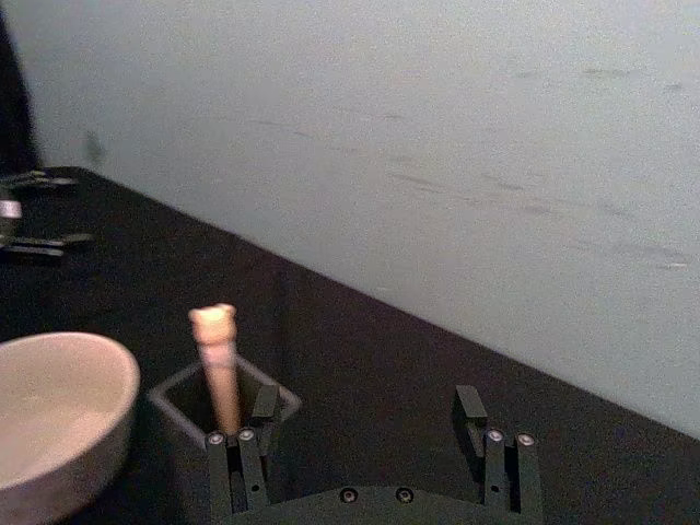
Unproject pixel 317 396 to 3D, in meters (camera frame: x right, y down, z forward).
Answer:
(-0.027, 0.123, 0.397)

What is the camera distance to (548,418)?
0.40 meters

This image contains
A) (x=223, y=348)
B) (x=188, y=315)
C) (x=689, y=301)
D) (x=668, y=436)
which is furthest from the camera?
(x=188, y=315)

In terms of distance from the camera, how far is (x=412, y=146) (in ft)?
1.46

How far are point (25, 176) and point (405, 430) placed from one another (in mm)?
431

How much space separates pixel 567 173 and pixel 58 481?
436mm

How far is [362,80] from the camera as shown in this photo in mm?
448

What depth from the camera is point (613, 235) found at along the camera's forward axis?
373 millimetres

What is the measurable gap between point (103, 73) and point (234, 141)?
0.30 meters

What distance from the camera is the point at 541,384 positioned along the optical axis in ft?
1.42

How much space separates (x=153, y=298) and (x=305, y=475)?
0.943 ft

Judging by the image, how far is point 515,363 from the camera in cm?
45.6

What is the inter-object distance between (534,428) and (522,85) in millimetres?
303

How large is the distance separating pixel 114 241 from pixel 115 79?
0.28 m

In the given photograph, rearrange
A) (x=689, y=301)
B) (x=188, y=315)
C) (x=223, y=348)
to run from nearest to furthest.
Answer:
(x=223, y=348)
(x=689, y=301)
(x=188, y=315)

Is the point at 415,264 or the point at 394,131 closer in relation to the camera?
the point at 394,131

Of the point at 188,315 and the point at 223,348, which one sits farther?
the point at 188,315

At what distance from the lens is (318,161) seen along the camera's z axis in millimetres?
522

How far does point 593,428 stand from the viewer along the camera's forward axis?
1.285ft

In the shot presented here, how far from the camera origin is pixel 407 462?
347mm

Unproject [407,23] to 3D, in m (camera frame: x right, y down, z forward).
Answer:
(0.056, -0.224, 0.401)

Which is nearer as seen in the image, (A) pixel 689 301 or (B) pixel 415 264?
(A) pixel 689 301

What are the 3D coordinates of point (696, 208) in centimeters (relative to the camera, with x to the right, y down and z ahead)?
(27.2, -4.2, 33.3)
